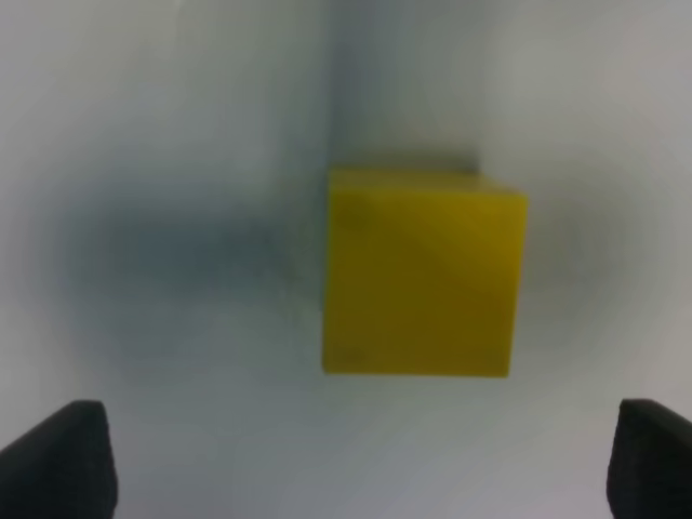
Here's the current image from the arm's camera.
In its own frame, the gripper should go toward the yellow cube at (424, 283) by 1.1 centimeters right and 2.1 centimeters up.
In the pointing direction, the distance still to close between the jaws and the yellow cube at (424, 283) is 1.8 centimeters.
